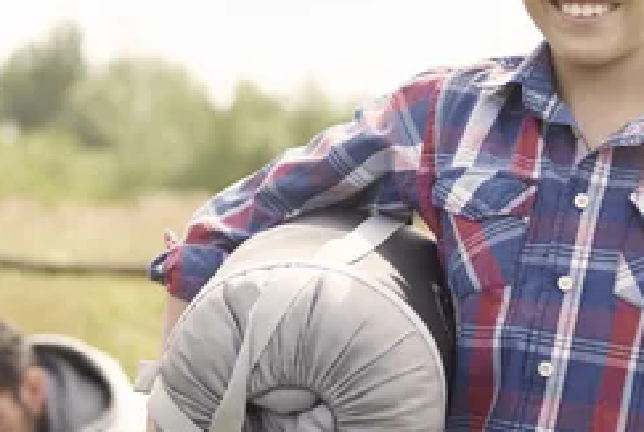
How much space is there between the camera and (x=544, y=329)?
4.59 ft

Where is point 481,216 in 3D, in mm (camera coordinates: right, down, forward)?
(165, 1, 1445)

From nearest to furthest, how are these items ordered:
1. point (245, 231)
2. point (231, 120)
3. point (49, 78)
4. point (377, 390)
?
point (377, 390) → point (245, 231) → point (231, 120) → point (49, 78)

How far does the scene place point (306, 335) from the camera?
123 centimetres

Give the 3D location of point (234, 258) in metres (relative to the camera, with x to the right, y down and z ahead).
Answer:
(-0.09, 0.04, 1.36)

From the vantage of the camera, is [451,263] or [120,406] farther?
[120,406]

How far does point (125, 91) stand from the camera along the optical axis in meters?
33.1

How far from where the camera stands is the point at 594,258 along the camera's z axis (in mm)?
1404

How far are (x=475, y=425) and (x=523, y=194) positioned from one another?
244 millimetres

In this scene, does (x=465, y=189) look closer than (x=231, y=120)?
Yes

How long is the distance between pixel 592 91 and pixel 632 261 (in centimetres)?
20

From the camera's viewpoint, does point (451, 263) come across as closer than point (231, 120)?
Yes

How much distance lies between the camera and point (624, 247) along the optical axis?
140cm

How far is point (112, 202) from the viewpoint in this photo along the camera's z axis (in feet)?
35.1

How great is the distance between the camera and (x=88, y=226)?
9.17 meters

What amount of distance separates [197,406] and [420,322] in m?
0.23

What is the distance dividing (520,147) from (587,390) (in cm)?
27

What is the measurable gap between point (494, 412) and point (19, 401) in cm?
162

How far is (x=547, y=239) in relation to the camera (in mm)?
1422

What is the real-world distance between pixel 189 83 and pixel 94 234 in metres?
22.6

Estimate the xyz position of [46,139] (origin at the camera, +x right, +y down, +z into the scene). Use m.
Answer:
(-6.37, -1.78, 31.43)

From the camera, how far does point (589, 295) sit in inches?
55.0

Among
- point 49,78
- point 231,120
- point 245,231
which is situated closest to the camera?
point 245,231
